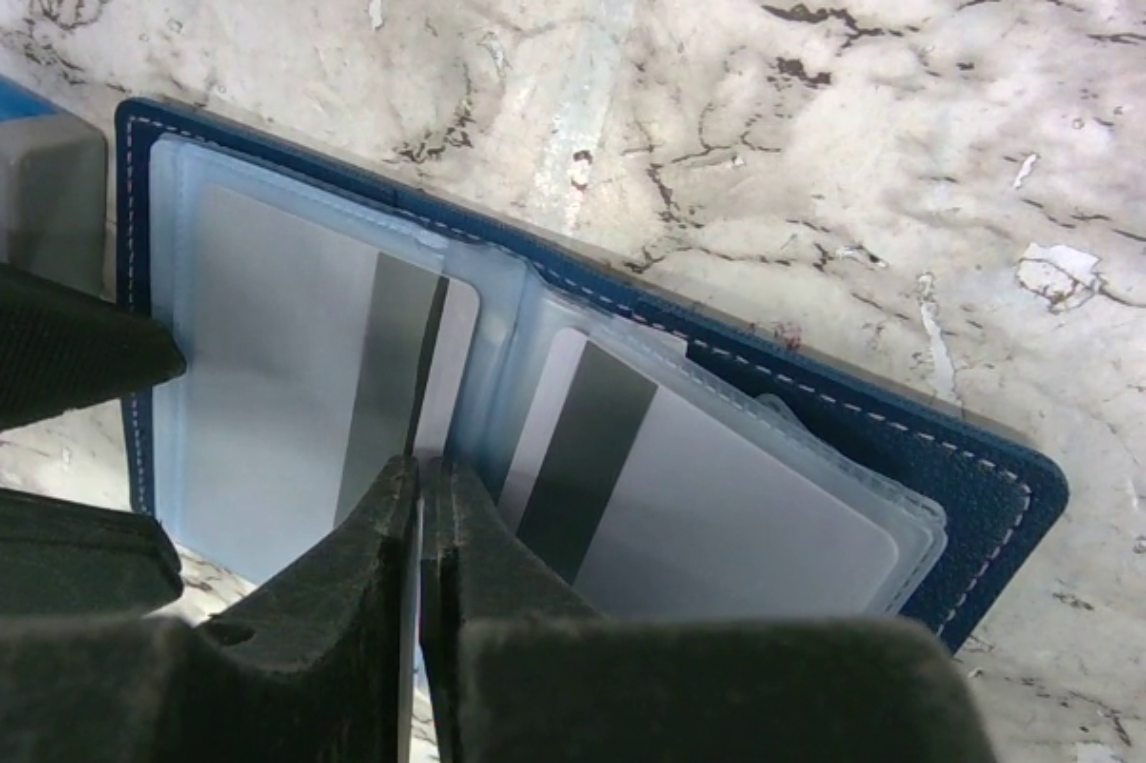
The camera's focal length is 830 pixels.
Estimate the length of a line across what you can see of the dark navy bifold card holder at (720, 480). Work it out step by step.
True size ≈ 15.8 cm
Edges: (121, 305), (980, 618)
Size in pixels = sqrt((980 - 121)^2 + (618 - 305)^2) = 914 px
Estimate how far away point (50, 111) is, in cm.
16.1
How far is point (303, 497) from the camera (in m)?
0.17
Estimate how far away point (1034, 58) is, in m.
0.09
